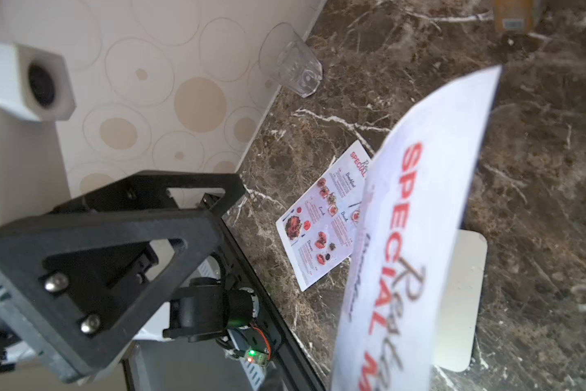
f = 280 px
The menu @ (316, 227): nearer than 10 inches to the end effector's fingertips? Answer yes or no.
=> No.
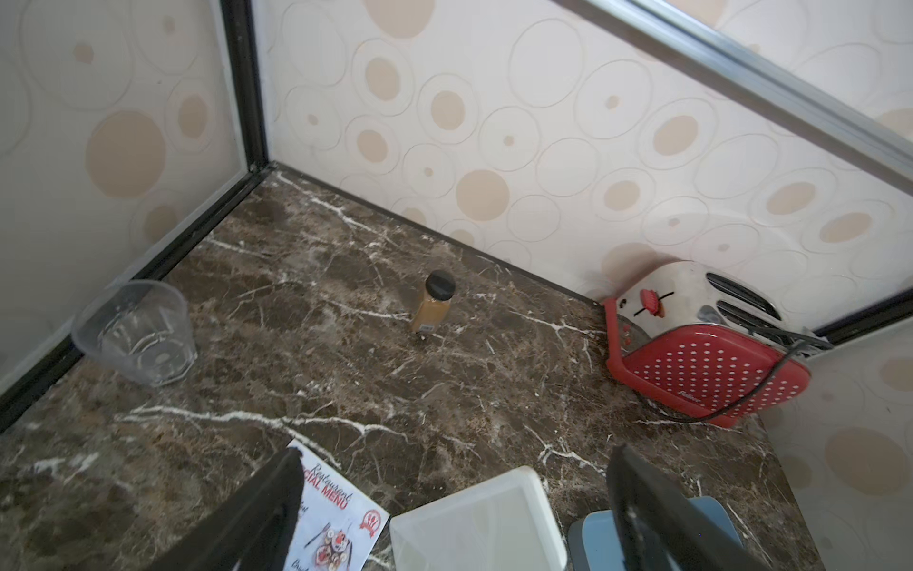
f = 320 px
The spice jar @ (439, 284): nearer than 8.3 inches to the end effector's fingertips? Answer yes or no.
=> No.
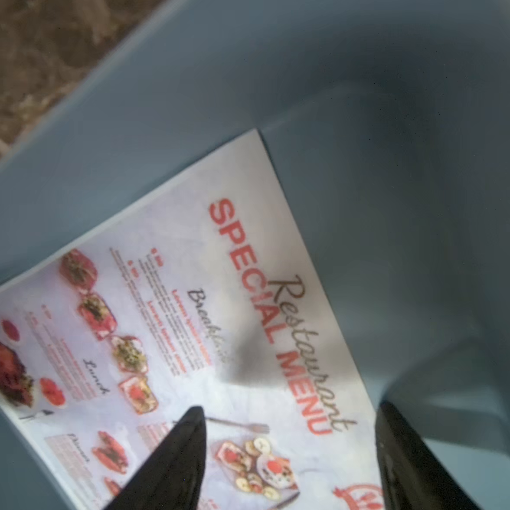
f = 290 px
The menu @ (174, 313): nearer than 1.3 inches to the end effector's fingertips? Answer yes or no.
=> No.
